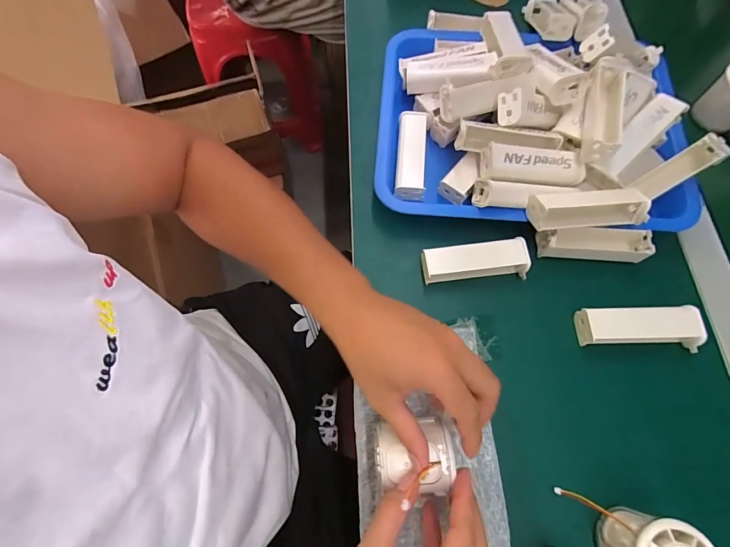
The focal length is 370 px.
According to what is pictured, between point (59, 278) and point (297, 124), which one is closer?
point (59, 278)

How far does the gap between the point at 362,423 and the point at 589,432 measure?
22.0 centimetres

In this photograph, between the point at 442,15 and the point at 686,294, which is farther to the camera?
the point at 442,15

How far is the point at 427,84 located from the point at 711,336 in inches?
14.89

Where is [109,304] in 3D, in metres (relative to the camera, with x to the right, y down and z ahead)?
(-0.152, 0.018, 0.222)

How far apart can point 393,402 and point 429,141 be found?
0.318m

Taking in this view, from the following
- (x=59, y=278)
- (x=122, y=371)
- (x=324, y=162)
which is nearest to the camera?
(x=59, y=278)

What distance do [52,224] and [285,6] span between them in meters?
0.859

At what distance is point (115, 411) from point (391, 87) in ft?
1.385

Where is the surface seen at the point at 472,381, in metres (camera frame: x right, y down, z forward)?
(0.077, 0.078, 0.268)

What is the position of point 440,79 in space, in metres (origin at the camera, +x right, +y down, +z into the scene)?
(0.086, -0.220, 0.422)

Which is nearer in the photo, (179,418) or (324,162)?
(179,418)

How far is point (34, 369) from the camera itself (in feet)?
0.587

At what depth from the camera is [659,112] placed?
14.37 inches

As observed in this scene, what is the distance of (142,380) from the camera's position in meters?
0.235

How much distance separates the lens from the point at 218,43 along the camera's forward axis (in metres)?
0.954

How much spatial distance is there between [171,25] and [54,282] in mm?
1259

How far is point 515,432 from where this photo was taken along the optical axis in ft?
1.261

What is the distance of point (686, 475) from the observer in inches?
12.90

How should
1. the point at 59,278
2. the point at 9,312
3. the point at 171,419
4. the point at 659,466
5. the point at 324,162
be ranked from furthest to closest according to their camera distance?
the point at 324,162, the point at 659,466, the point at 171,419, the point at 59,278, the point at 9,312

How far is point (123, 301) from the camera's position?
233mm

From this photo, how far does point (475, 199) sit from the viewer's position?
394 mm

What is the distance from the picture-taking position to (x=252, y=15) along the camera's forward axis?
0.869 m
